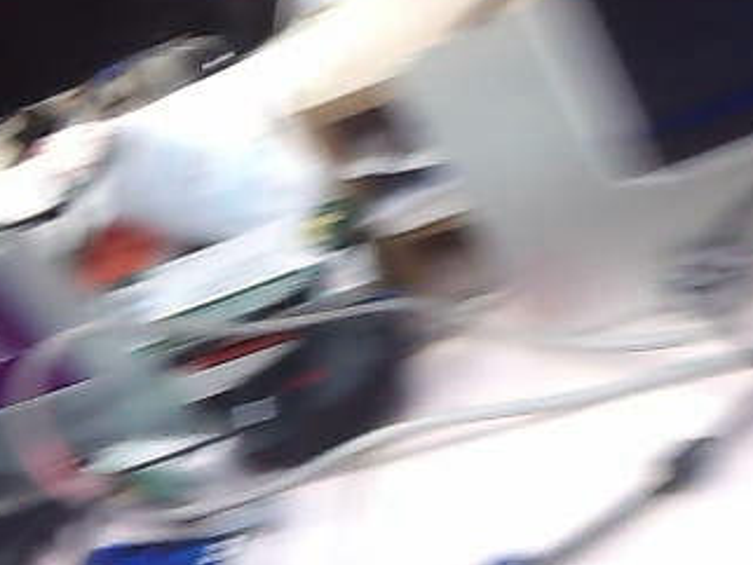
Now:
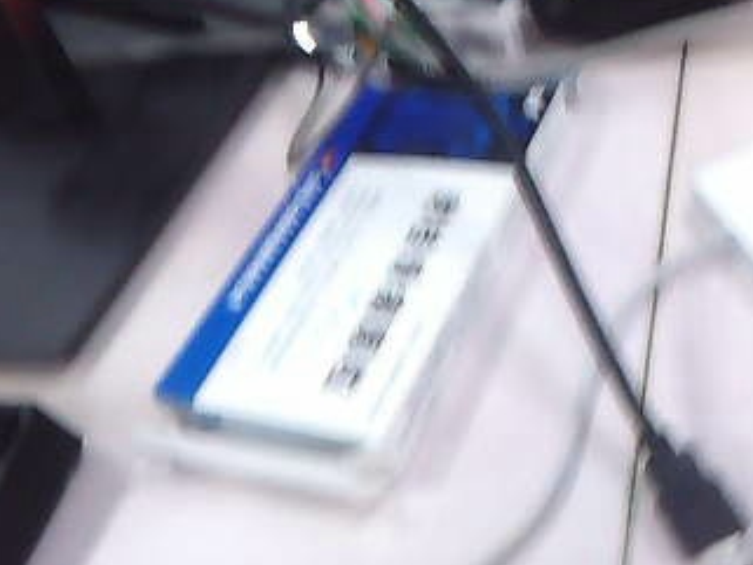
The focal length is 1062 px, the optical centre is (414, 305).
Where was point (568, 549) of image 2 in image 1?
out of view
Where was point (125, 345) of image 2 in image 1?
out of view
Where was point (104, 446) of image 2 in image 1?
out of view
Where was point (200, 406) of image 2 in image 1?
out of view
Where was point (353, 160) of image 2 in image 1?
out of view
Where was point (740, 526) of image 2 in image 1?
out of view
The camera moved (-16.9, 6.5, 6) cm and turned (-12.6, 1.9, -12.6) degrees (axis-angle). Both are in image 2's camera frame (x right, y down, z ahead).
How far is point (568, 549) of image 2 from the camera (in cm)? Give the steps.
In image 1: out of view, so can't triangulate
Estimated depth ≈ 32.1 cm
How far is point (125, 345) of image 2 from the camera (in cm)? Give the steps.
In image 1: out of view, so can't triangulate
Estimated depth ≈ 44.5 cm
